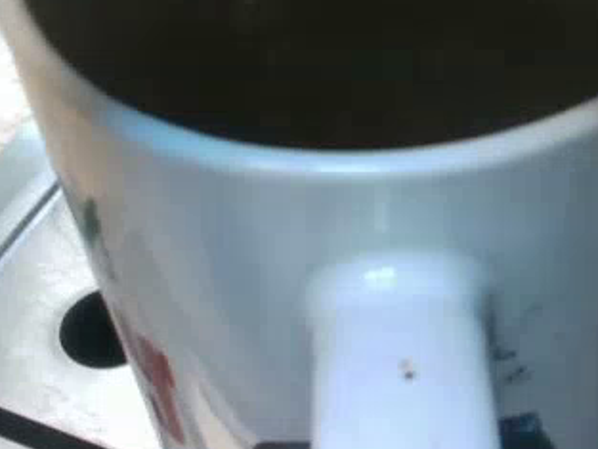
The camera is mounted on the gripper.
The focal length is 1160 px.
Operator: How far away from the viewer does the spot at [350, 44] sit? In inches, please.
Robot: 7.1 inches
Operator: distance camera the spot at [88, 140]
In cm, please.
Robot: 11.8 centimetres
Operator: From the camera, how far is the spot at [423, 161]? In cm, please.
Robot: 10.7 centimetres
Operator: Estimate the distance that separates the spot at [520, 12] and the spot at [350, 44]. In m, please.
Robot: 0.027 metres
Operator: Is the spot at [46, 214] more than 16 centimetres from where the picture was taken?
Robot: yes
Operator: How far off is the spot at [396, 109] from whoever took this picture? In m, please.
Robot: 0.184 metres
